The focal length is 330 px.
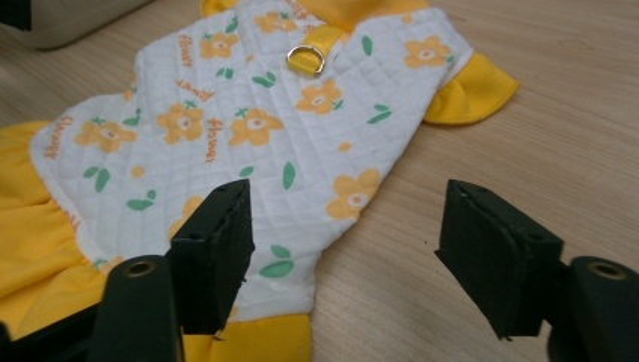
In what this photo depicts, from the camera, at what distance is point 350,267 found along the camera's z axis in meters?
0.140

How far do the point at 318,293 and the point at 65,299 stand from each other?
0.090 meters

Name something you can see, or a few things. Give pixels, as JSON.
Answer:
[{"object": "metal ring", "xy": [305, 59]}]

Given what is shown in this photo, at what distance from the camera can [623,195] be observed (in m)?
0.148

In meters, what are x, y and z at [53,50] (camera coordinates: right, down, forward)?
(-0.226, -0.111, 0.277)

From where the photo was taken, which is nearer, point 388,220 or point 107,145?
point 388,220

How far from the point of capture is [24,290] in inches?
5.45

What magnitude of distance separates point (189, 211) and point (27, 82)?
8.49 inches

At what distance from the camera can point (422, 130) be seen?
0.183m

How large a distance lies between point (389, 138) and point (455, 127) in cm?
4.4

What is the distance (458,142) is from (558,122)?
5.6 centimetres

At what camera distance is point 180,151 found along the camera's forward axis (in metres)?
0.178

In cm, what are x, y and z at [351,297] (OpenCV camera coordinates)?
(1.3, 4.8, 13.3)

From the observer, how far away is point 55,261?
0.141 meters

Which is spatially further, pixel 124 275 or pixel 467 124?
pixel 467 124

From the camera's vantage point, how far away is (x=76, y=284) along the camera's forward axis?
0.132 m

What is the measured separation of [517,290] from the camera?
66 millimetres

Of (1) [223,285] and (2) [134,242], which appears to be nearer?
(1) [223,285]
